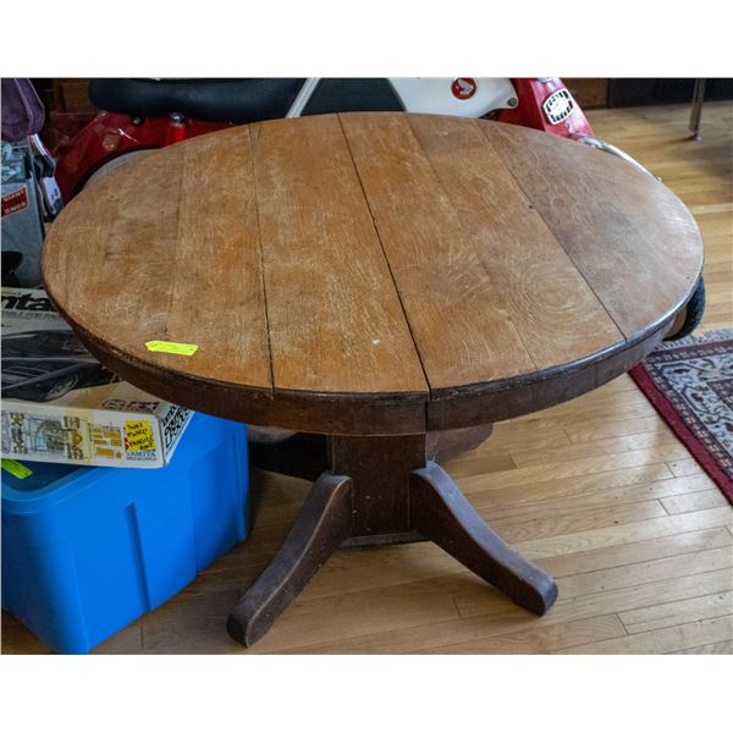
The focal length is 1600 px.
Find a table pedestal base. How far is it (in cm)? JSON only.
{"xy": [379, 516], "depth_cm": 302.8}
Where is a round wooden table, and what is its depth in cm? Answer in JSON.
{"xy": [375, 308], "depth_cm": 250.7}
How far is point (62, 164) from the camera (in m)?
3.918
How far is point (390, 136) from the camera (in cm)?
309.4
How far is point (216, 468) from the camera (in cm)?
302.9
